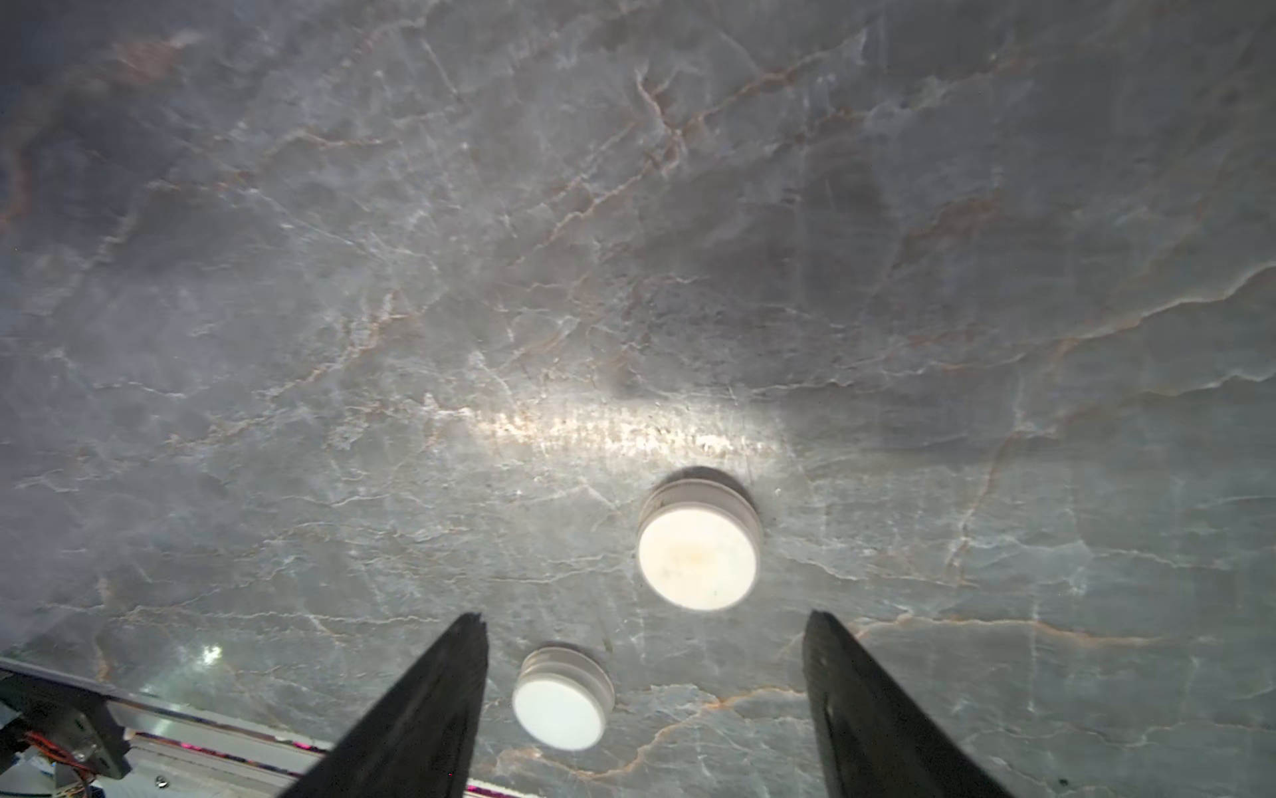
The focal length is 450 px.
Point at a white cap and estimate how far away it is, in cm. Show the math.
Location: (702, 527)
Endpoints: (695, 609), (703, 479)
Span in pixels = √((703 − 695)² + (609 − 479)²) = 130 px
Actual span ≈ 3.9 cm
Distance = focal length × actual span ÷ span in pixels = 450 × 3.9 ÷ 130 = 13.5 cm
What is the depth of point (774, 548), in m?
0.145
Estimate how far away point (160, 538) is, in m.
0.210
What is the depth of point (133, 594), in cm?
23.2
